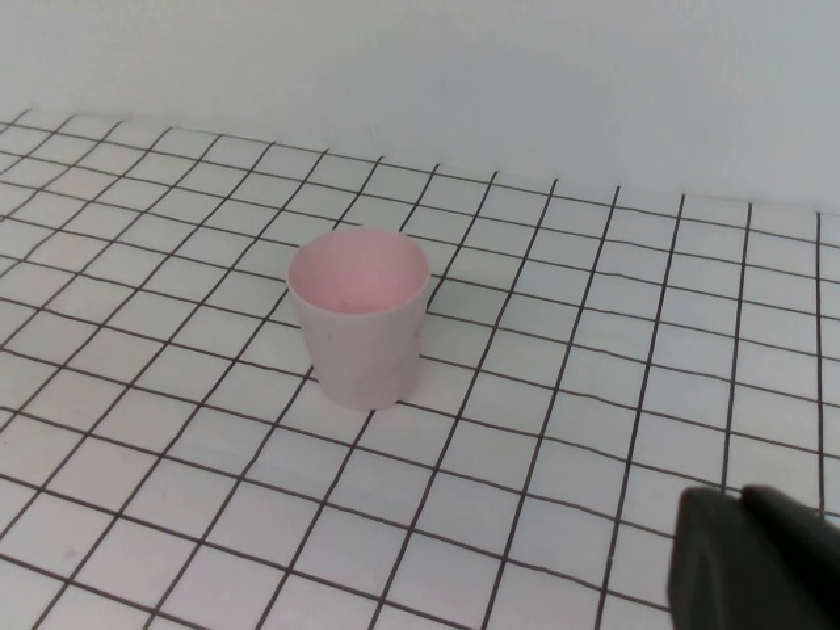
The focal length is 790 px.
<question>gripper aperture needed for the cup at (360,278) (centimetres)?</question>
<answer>6.6 centimetres.</answer>
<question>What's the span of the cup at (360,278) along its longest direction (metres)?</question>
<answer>0.102 metres.</answer>
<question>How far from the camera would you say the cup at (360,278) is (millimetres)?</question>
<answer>457 millimetres.</answer>
